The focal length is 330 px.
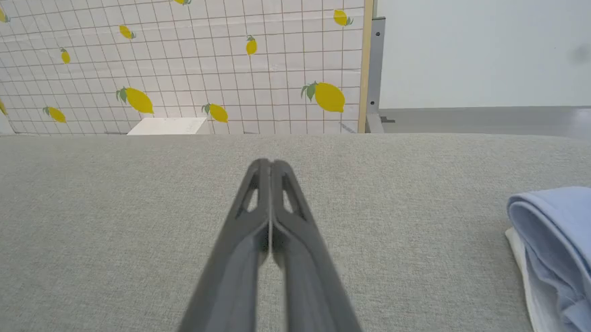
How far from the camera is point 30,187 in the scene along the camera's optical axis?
0.370 metres

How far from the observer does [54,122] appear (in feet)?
3.625

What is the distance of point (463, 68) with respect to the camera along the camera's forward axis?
3.336 ft

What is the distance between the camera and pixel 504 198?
0.332m

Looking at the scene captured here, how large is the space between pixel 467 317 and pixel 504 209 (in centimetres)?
12.6

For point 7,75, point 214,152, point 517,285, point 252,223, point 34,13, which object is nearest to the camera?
point 252,223

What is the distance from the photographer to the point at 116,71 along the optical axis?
95.3cm

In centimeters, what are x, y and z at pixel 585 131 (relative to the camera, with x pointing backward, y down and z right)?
(-108.9, -10.8, 88.8)

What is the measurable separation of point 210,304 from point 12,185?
0.458 metres

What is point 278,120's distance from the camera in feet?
3.264

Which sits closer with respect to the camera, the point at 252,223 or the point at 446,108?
the point at 252,223

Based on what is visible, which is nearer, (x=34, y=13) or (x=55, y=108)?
(x=34, y=13)

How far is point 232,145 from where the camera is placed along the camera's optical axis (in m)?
0.441

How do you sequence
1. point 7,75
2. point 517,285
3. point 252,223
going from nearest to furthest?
point 252,223 < point 517,285 < point 7,75

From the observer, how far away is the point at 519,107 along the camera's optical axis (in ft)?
3.517

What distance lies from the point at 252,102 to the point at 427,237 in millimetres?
758

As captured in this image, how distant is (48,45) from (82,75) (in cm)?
13.3

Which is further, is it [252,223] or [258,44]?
[258,44]

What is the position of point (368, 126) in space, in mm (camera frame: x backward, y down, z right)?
(-1006, -116, 215)

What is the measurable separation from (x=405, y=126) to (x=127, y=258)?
1.007m

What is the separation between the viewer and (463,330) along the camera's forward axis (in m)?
0.229

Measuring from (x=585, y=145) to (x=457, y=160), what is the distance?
0.557 feet

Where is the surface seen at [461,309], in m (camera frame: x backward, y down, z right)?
(-0.241, 0.095, 0.109)
